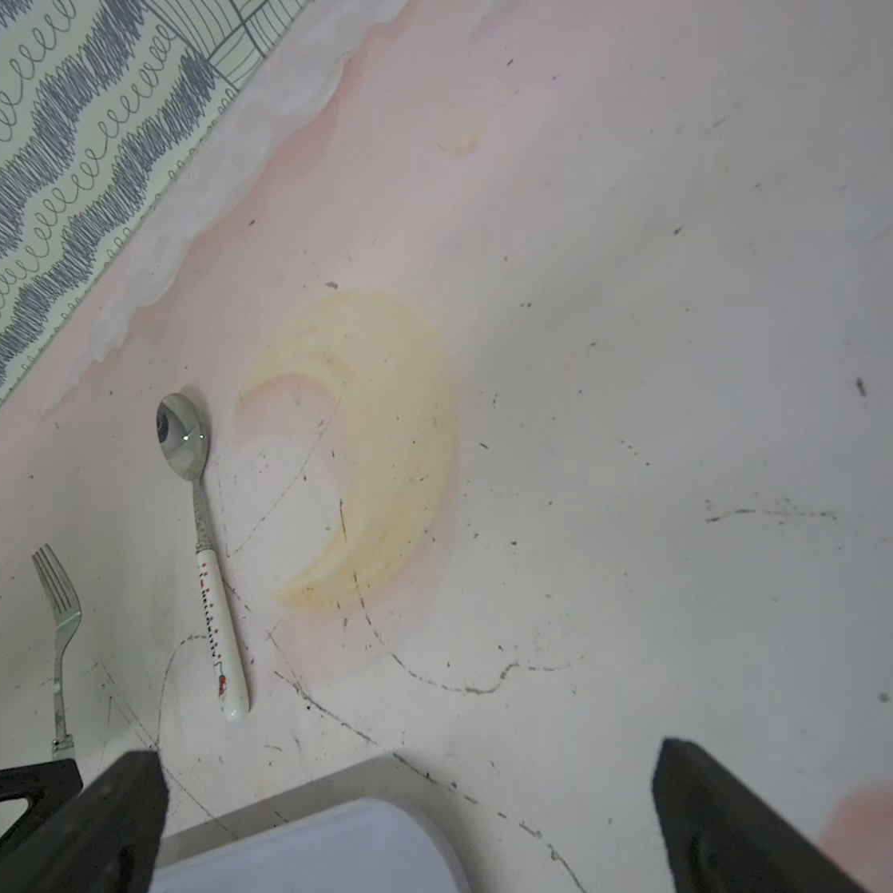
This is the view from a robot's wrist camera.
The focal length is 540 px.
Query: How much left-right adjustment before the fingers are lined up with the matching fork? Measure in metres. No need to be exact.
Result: 0.25 to the left
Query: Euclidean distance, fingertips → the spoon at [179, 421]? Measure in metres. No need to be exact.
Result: 0.27
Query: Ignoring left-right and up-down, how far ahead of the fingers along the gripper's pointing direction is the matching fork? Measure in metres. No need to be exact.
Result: 0.25
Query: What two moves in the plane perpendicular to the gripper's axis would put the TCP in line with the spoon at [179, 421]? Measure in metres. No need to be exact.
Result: 0.13 to the left, then 0.03 down
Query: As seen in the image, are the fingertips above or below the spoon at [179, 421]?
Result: below
